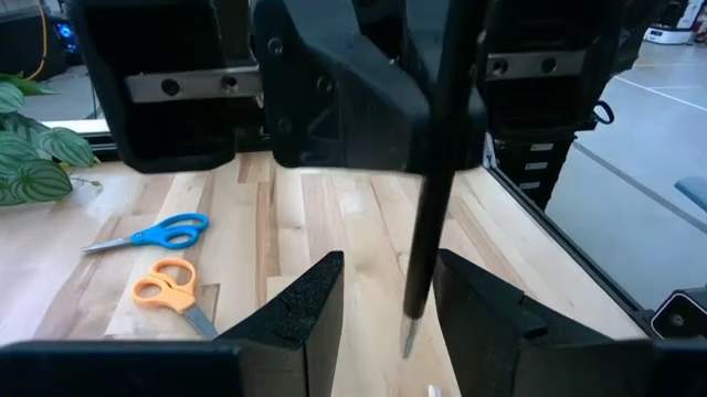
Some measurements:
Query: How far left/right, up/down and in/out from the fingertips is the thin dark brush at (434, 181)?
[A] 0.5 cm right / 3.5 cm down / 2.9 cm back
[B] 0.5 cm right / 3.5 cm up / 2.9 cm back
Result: B
